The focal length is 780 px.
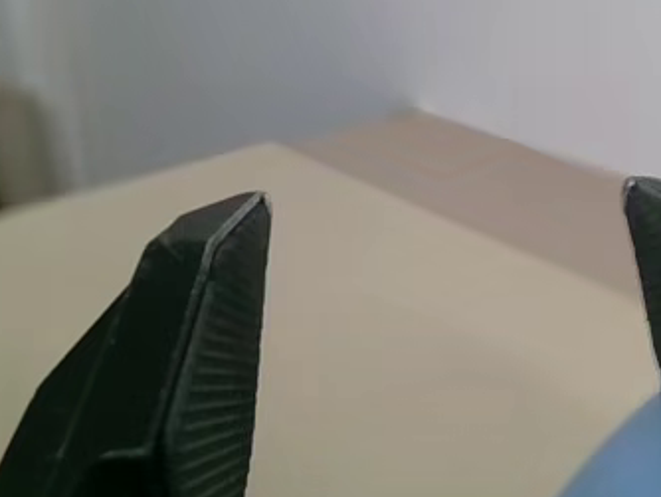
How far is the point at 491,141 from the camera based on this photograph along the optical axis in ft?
2.66

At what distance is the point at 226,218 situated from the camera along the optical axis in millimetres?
84

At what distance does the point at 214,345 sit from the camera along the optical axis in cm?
7.3

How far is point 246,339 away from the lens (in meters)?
0.08

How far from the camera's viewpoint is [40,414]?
0.07m

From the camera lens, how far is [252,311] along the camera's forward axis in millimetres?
88

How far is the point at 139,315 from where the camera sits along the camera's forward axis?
0.233 feet
